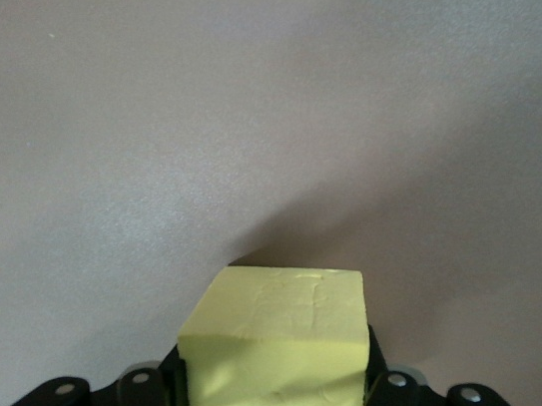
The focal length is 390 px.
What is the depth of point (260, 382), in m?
0.124
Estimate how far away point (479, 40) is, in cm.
14.7
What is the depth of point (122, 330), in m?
0.192
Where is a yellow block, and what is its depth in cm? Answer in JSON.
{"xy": [274, 338], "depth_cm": 12.1}
